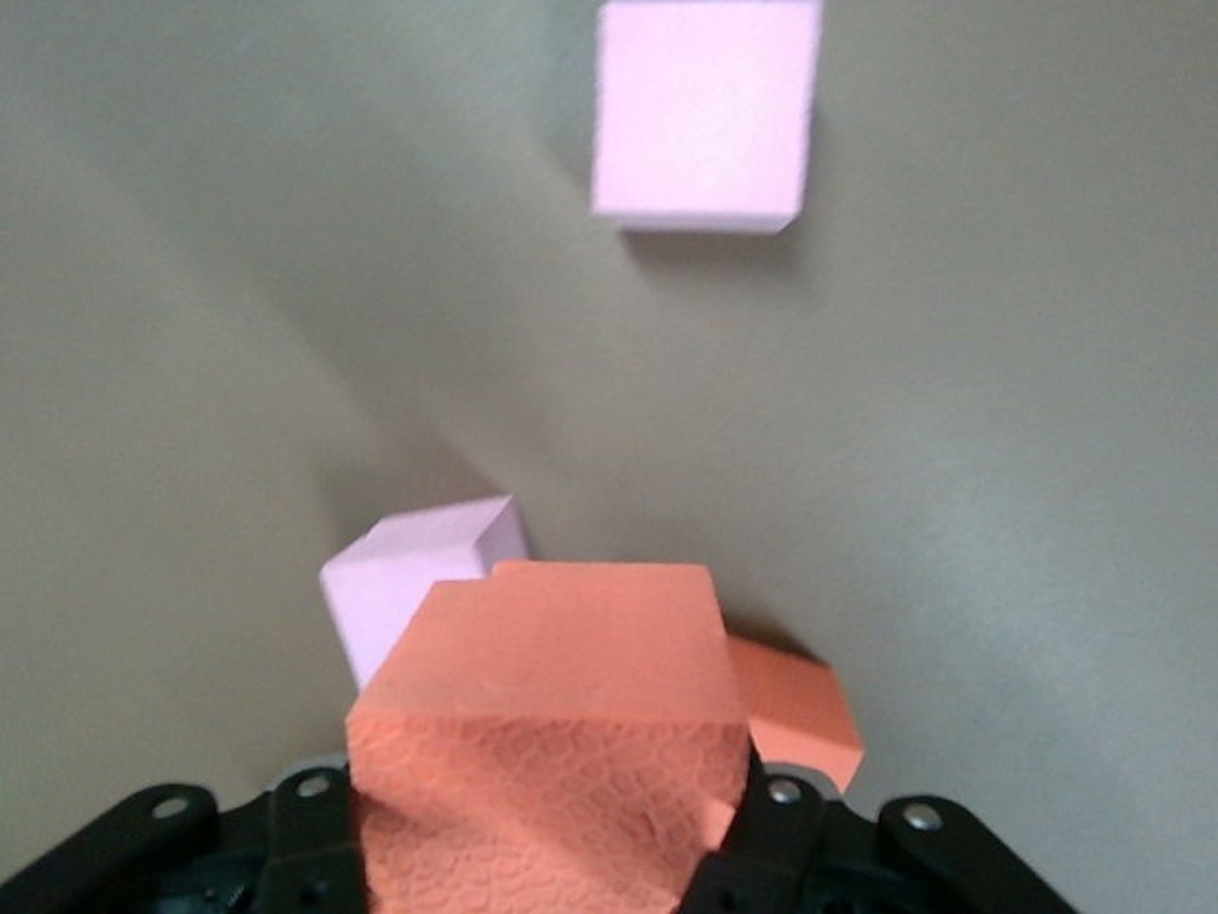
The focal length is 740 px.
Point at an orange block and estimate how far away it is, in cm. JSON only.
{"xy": [547, 737], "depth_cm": 11.0}
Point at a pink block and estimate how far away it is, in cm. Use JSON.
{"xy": [705, 115], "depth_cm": 21.6}
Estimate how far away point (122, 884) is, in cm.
9.2
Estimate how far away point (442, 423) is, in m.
0.310
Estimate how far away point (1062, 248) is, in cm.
27.1
